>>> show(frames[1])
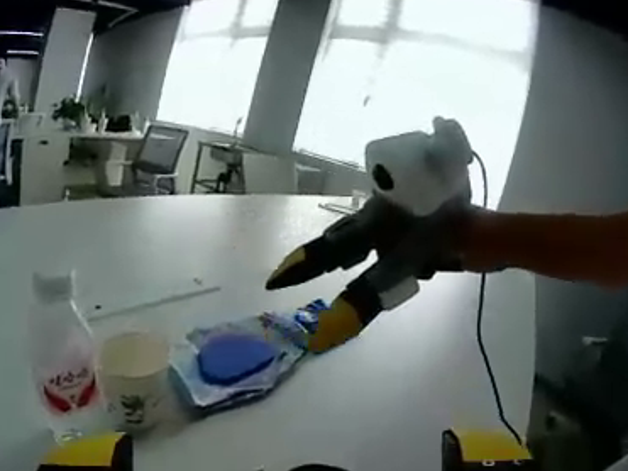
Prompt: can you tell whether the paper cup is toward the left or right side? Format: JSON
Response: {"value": "left"}

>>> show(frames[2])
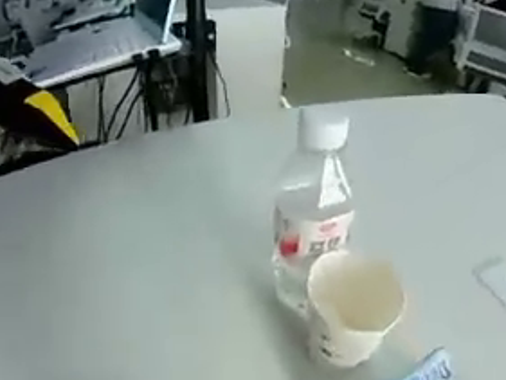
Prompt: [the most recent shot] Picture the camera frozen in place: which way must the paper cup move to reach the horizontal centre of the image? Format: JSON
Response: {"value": "left"}

